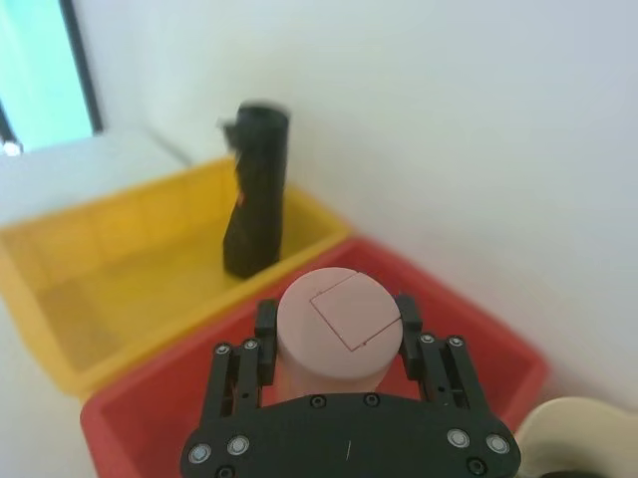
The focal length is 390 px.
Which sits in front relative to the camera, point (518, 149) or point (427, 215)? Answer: Point (518, 149).
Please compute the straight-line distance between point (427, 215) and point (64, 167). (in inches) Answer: 18.5 inches.
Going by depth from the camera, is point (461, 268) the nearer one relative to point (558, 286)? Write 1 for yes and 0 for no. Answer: 0
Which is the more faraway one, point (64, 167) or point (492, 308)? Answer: Point (64, 167).
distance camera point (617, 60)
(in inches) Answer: 7.2 inches.
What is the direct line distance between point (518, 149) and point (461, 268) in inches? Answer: 4.0 inches.
